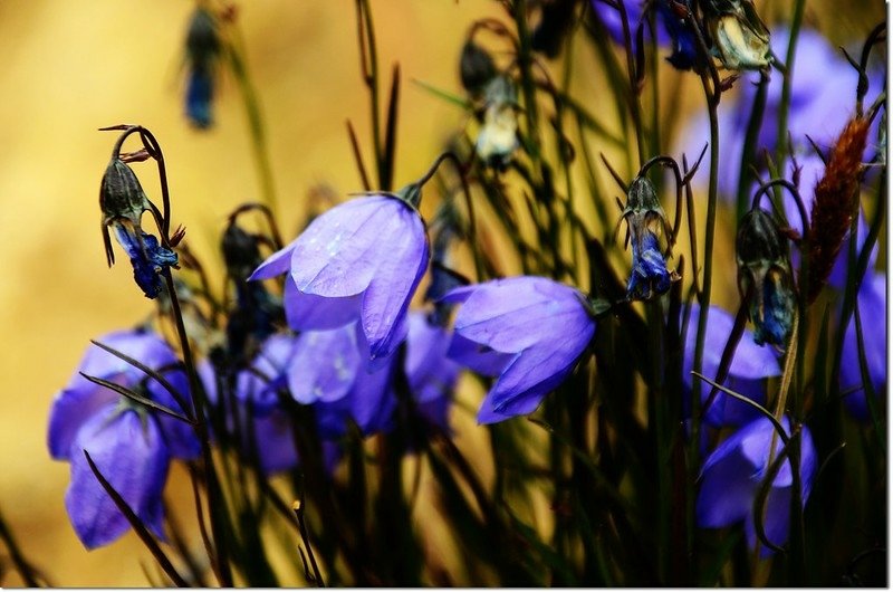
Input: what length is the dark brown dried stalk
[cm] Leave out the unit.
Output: 2.4
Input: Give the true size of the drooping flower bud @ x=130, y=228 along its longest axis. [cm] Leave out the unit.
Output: 1.8
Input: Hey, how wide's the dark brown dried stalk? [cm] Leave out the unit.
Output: 0.5
